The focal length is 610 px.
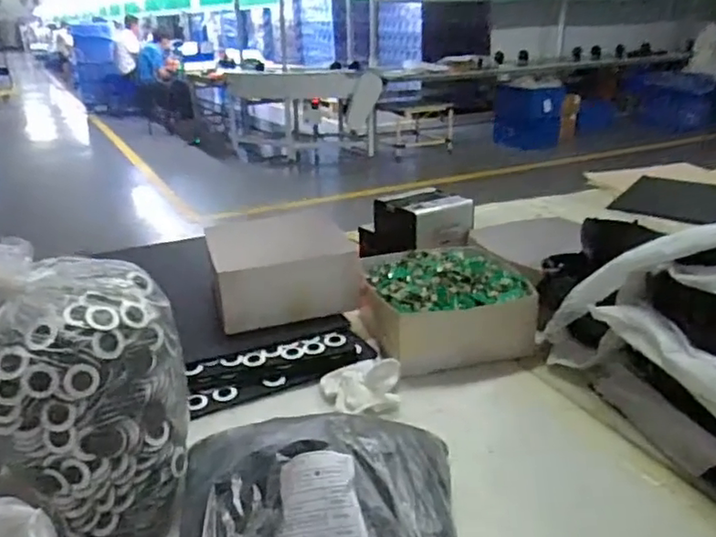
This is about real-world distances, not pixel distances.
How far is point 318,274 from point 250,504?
388mm

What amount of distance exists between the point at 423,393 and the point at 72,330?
427 millimetres

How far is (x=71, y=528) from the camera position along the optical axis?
1.687 feet

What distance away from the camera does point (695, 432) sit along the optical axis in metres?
0.634

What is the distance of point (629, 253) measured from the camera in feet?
2.319

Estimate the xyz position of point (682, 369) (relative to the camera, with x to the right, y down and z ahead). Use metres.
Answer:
(0.316, 0.098, 0.603)

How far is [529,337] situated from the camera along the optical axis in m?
0.820

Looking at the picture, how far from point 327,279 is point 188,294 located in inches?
12.33

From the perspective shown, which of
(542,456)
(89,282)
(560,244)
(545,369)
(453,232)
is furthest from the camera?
(560,244)

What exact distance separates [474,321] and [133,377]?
44.5cm

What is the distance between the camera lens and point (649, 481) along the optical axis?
627mm

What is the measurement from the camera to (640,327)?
0.652 m

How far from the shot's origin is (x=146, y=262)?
1.012 metres

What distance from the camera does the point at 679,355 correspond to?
614mm

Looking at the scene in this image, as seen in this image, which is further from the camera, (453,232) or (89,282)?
(453,232)

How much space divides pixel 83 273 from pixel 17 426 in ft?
0.472

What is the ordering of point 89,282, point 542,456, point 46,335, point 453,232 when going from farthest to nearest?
point 453,232, point 542,456, point 89,282, point 46,335

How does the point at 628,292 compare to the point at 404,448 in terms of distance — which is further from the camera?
the point at 628,292

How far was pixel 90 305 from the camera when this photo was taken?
515 millimetres

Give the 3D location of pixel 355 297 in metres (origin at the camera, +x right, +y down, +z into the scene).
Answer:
(-0.004, 0.041, 0.873)

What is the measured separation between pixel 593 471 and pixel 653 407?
10.3 cm

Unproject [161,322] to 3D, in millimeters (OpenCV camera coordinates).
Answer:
(-179, 49, 551)

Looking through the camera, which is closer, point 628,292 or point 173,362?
point 173,362
